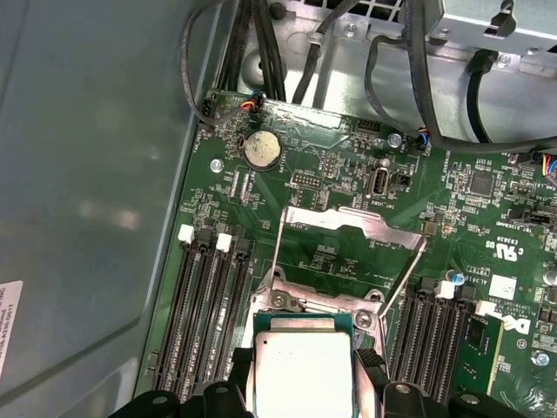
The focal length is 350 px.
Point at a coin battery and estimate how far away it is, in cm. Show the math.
Position in the image: (261, 150)
Endpoints: (247, 159), (278, 138)
Apparent size = √((278 − 247)² + (159 − 138)²) = 37 px
Actual size ≈ 2.1 cm
Depth = focal length × actual size ÷ apparent size = 350 × 2.1 ÷ 37 = 19.9 cm
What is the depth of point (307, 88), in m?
0.213
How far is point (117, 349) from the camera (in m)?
0.164
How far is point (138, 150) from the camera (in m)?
0.143
